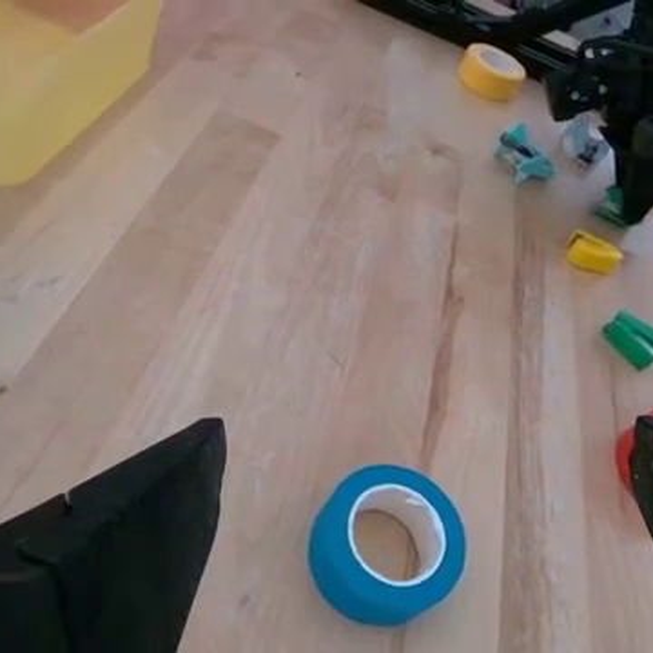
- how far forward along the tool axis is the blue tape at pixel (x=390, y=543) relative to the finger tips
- Still 4.5 in.
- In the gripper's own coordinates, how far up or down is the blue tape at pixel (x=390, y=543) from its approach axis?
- You'd move 4.7 in down.
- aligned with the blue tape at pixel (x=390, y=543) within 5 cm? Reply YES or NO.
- NO
